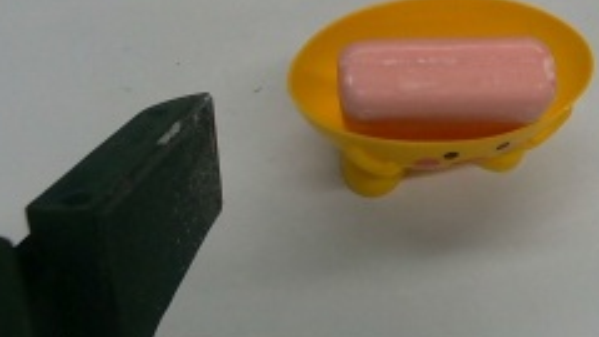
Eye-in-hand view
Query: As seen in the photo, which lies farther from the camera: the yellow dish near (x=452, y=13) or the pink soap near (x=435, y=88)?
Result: The yellow dish
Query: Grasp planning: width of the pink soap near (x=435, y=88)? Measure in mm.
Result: 37 millimetres
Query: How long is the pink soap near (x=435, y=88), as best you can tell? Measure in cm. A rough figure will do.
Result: 7 centimetres
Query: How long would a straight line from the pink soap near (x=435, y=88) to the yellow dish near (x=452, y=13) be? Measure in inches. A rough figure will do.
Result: 3 inches
